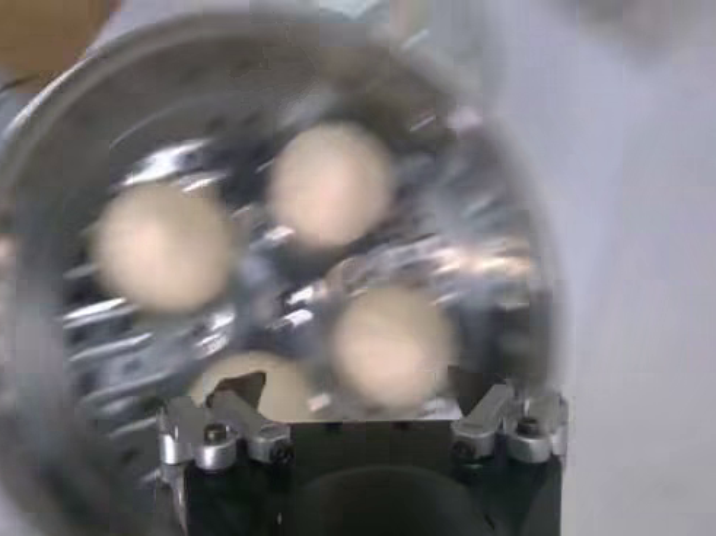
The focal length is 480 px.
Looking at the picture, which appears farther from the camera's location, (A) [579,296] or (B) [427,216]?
(A) [579,296]

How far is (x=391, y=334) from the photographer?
10.94 inches

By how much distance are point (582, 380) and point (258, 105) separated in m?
0.451

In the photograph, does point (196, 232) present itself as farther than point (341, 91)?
No

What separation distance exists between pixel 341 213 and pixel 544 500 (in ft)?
0.674

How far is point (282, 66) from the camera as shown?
30.0 centimetres

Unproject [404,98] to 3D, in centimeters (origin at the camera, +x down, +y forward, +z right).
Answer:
(-10.9, 31.1, 3.0)

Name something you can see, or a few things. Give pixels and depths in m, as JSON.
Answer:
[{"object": "baozi", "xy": [331, 182], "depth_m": 0.296}, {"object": "steamer", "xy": [9, 248], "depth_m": 0.228}]

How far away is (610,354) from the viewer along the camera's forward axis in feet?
1.830

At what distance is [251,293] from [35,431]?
133mm

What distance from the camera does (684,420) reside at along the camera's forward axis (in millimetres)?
569

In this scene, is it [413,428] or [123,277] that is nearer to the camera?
[413,428]

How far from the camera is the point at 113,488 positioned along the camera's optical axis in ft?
0.816

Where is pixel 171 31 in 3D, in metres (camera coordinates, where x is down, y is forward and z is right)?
(-0.119, 0.239, -0.094)

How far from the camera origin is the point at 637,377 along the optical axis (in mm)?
562

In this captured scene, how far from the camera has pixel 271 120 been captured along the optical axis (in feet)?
1.079

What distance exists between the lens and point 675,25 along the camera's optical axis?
640 mm

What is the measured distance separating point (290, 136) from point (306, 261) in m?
0.089
